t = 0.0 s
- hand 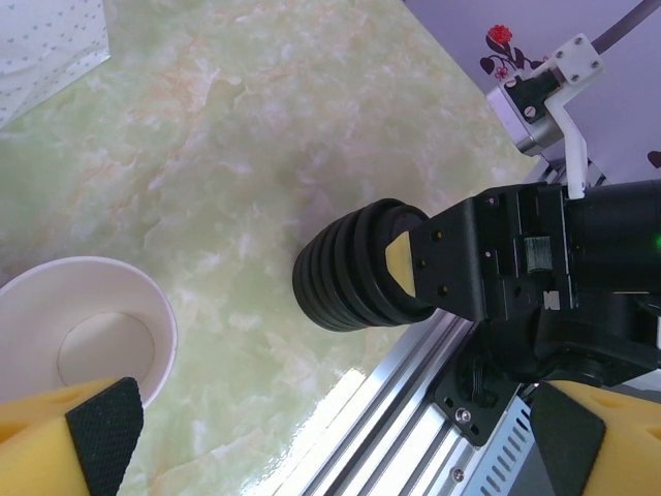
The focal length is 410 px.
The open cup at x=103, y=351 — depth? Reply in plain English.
Its depth is about 28.8 cm.

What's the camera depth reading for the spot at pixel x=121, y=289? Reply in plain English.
24.6 cm, roughly.

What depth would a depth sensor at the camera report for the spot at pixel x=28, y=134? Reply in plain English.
Depth: 31.2 cm.

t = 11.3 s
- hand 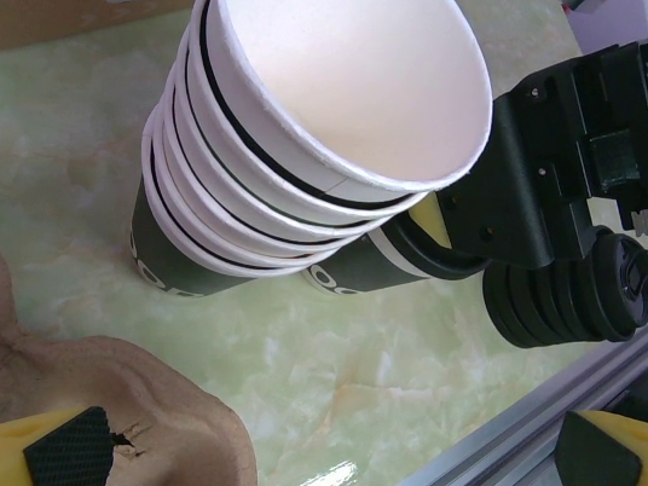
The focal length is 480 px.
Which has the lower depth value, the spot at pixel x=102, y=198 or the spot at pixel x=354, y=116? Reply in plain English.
The spot at pixel x=354, y=116, by the look of it.

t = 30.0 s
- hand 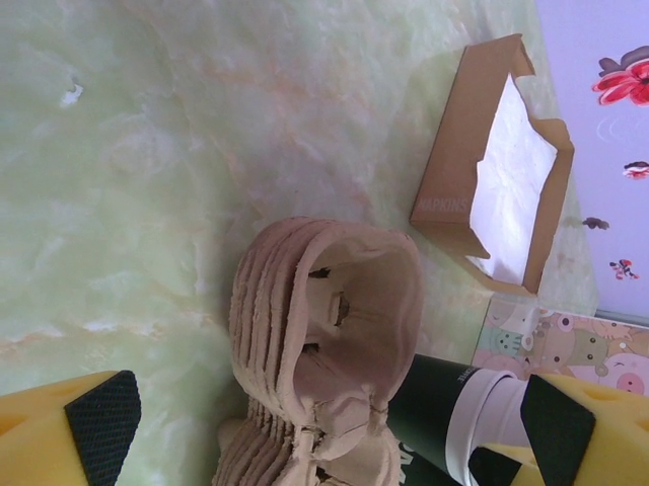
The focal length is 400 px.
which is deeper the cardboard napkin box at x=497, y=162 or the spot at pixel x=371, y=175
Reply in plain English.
Looks like the cardboard napkin box at x=497, y=162.

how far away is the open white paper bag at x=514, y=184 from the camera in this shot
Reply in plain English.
I'd estimate 45.5 cm.

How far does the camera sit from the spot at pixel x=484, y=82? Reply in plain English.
37.2 cm.

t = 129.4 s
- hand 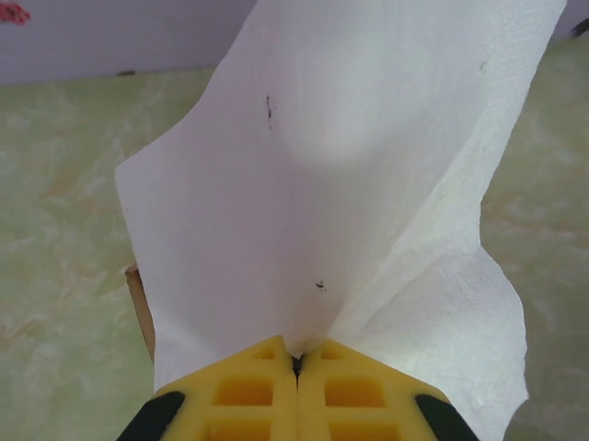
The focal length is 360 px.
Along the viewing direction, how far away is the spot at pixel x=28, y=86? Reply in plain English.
33.3 cm, roughly.

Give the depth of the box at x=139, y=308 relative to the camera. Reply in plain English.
It's 25.1 cm away.

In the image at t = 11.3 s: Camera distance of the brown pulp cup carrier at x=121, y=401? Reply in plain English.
Its depth is about 18.4 cm.

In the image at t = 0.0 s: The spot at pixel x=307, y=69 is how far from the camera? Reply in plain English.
42.7 cm from the camera.

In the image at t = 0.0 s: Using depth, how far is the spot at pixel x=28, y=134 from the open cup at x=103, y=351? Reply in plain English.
The distance is about 17.9 cm.

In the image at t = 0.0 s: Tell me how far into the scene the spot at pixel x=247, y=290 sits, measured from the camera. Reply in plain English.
Roughly 33.9 cm from the viewpoint.

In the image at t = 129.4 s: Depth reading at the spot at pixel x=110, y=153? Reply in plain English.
Depth: 32.6 cm.

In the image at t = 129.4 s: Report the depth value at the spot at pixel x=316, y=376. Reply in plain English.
Approximately 7.0 cm.

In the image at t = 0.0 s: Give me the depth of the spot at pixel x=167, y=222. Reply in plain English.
The spot at pixel x=167, y=222 sits about 33.1 cm away.

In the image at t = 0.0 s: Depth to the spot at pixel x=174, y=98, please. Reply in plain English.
The spot at pixel x=174, y=98 sits about 36.4 cm away.

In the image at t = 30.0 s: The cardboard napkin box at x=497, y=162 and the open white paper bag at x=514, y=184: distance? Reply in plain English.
They're about 5.4 cm apart.

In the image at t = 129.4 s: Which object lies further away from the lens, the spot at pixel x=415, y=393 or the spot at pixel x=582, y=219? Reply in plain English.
The spot at pixel x=582, y=219 lies farther out.

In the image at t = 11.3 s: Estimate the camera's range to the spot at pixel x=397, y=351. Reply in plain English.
I'd estimate 34.2 cm.

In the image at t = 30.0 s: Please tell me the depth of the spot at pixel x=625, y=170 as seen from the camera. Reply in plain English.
Estimated at 63.2 cm.

